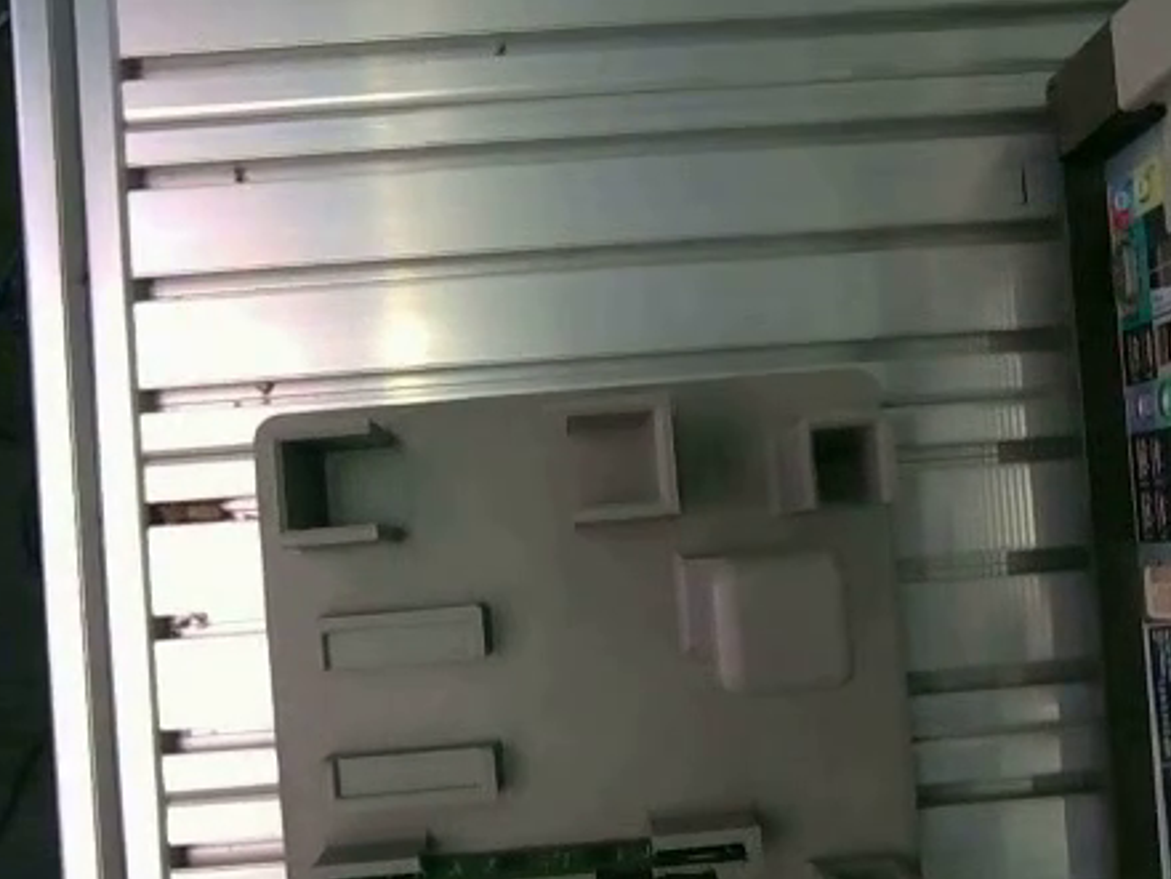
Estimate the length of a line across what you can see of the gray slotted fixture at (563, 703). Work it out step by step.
True size ≈ 21.4 cm
Endpoints: (278, 726), (899, 676)
Size in pixels = √((899 - 278)² + (726 - 676)²) = 623 px
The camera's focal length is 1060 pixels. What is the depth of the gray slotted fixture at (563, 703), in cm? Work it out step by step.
Distance from the camera = focal length × true size / size in pixels = 1060 × 21.4 / 623 = 36.4 cm
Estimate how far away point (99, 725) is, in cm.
36.4
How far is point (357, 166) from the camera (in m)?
0.37
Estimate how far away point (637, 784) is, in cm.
36.0
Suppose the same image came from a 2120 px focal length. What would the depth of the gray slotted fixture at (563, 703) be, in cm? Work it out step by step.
Distance from the camera = focal length × true size / size in pixels = 2120 × 21.4 / 623 = 72.8 cm
